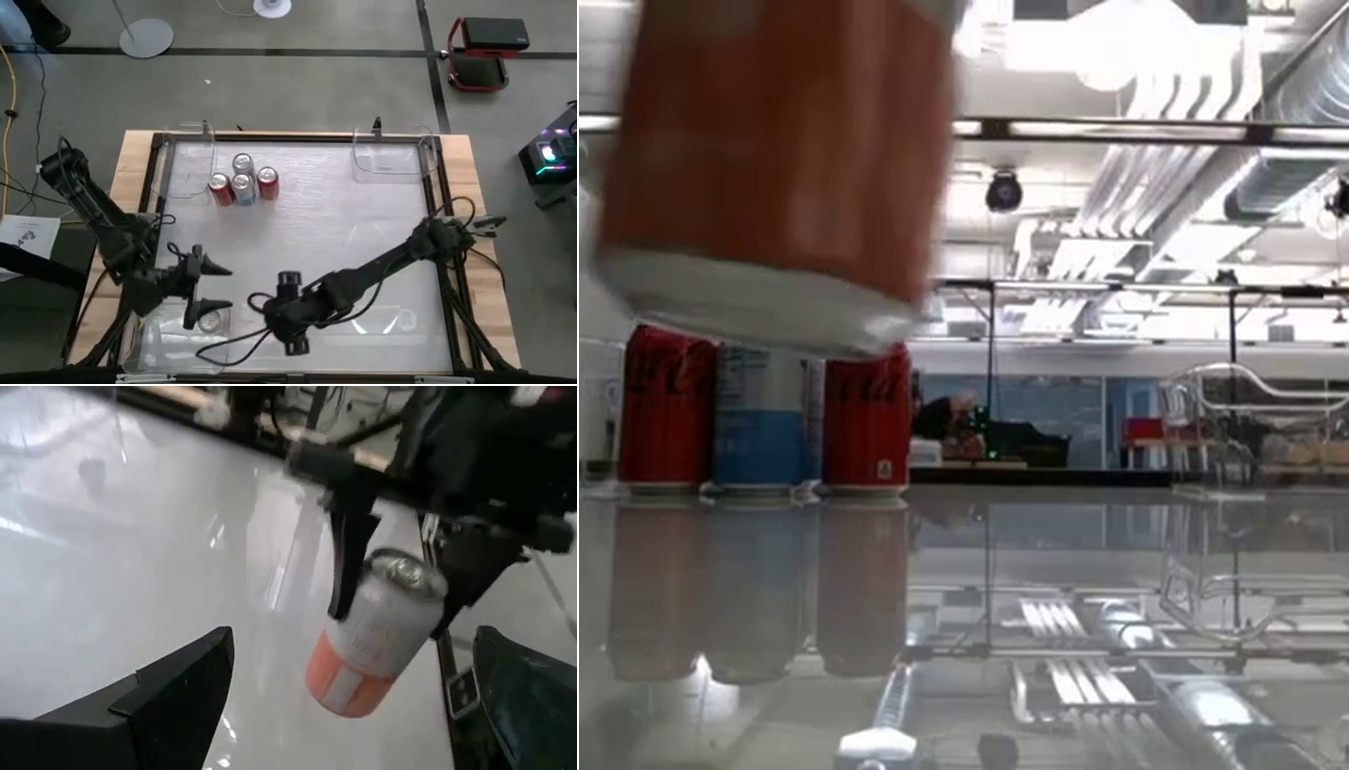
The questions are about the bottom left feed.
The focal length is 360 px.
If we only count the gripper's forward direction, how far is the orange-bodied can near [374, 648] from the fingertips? Roughly 105 millimetres ahead of the tips.
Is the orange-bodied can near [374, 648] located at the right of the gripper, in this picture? yep
